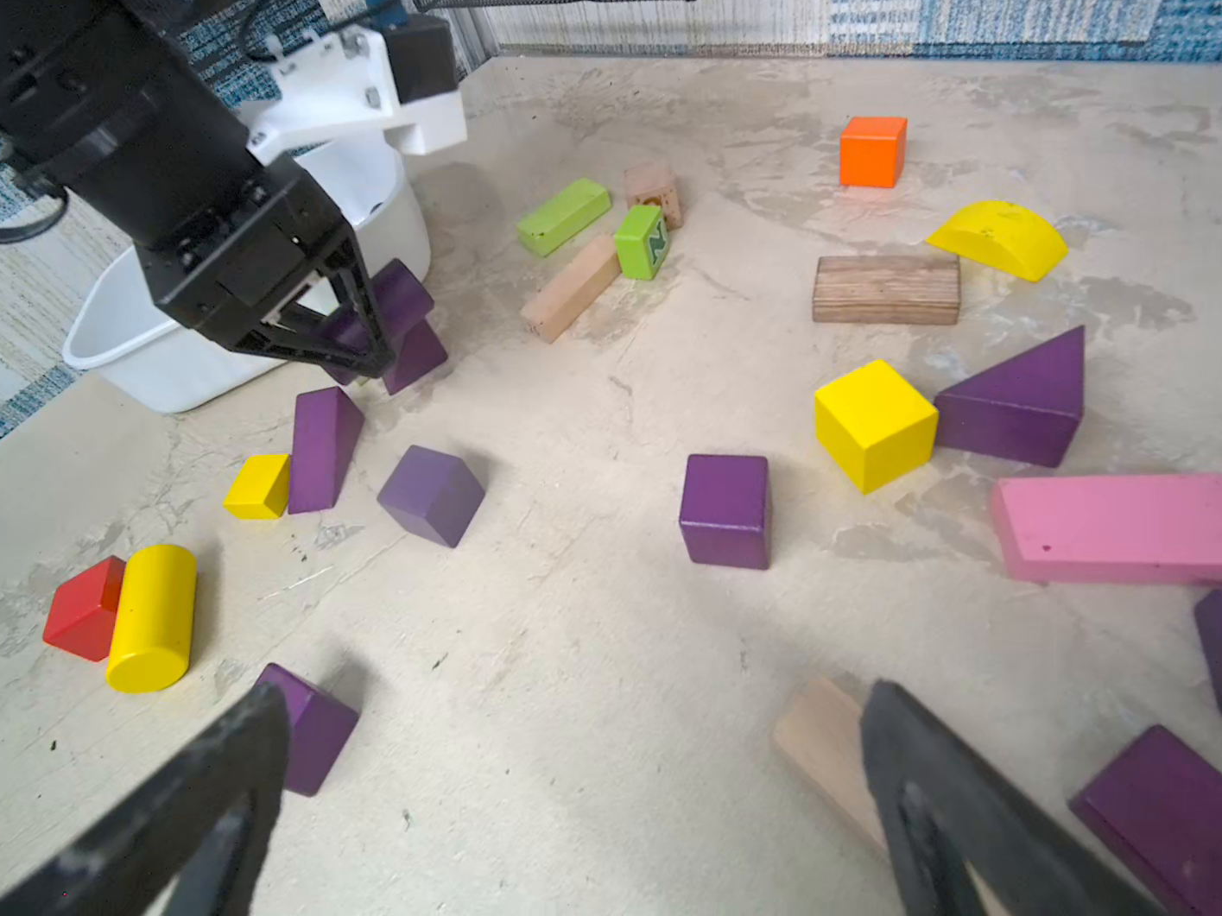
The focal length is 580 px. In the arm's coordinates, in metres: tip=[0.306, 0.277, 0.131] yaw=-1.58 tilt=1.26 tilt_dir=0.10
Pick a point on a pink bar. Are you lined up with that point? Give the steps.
Pink bar: at (1132, 526)
Spot straight below the gripper: (695, 858)
Error right in the picture ≈ 0.147 m
Error up in the picture ≈ 0.070 m
Picture right, in the arm's axes = (cos(yaw), sin(yaw)) = (cos(-1.58), sin(-1.58)) = (-0.009, -1.000)
Picture up, in the arm's axes = (-sin(yaw), cos(yaw)) = (1.000, -0.009)
Move = error right × picture right + error up × picture up = 0.147 × (-0.009, -1.000) + 0.070 × (1.000, -0.009) = (0.069, -0.148) m
Goal = tip + move = (0.306, 0.277) + (0.069, -0.148) = (0.375, 0.129) m
Distance to move = √(0.069² + (-0.148)²) = 0.163 m
Lined up (within 0.02 m)? 0.163 ≥ 0.02, so no
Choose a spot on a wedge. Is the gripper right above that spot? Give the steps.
Wedge: at (1016, 405)
Spot straight below the gripper: (695, 858)
Error right in the picture ≈ 0.129 m
Error up in the picture ≈ 0.108 m
Picture right, in the arm's axes = (cos(yaw), sin(yaw)) = (cos(-1.58), sin(-1.58)) = (-0.009, -1.000)
Picture up, in the arm's axes = (-sin(yaw), cos(yaw)) = (1.000, -0.009)
Move = error right × picture right + error up × picture up = 0.129 × (-0.009, -1.000) + 0.108 × (1.000, -0.009) = (0.107, -0.130) m
Goal = tip + move = (0.306, 0.277) + (0.107, -0.130) = (0.413, 0.147) m
Distance to move = √(0.107² + (-0.130)²) = 0.168 m
Lined up (within 0.02 m)? 0.168 ≥ 0.02, so no
